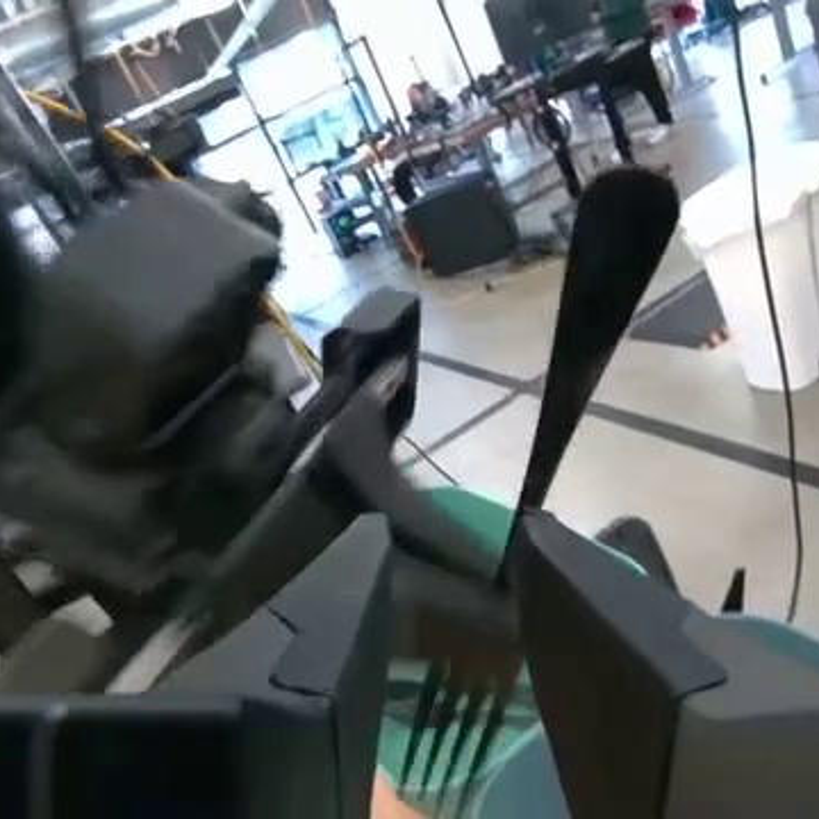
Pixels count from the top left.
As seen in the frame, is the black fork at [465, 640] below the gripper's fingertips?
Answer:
Yes.
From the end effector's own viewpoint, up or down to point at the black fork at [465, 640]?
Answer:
Head down to aim at the black fork at [465, 640].
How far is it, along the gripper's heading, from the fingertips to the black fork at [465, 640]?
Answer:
Approximately 5.3 centimetres.
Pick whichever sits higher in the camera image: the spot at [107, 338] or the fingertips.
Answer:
In the camera image, the spot at [107, 338] appears higher than the fingertips.
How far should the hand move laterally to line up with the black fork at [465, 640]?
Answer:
Around 0.7 centimetres right.
